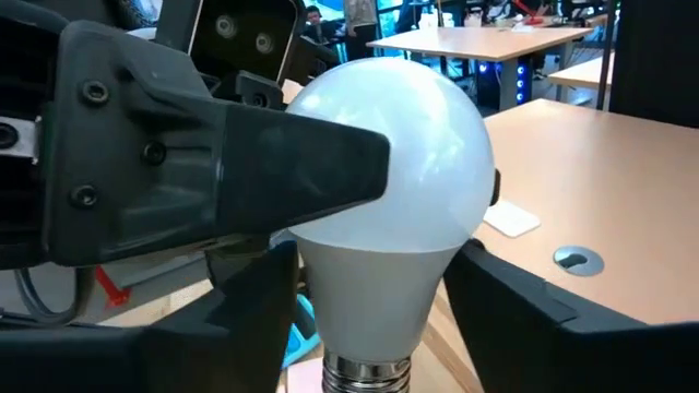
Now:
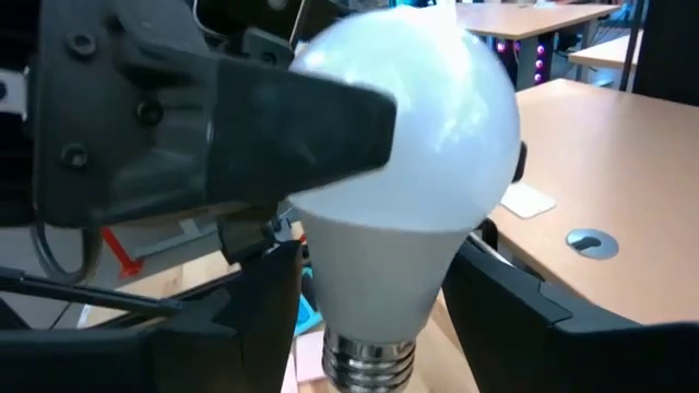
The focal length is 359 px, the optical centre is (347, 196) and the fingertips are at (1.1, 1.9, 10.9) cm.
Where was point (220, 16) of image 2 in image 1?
[211, 60]
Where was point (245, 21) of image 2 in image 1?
[235, 64]
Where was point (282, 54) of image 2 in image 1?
[272, 94]
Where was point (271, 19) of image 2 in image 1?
[257, 61]
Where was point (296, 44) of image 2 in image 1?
[283, 83]
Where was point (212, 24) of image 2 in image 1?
[205, 68]
